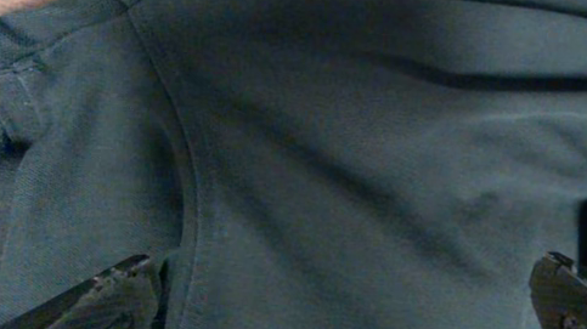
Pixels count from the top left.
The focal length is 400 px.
Input: From the tips of the fingers, how far is it to the black garment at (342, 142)?
A) 167 millimeters B) 62 millimeters C) 275 millimeters D) 102 millimeters
Output: D) 102 millimeters
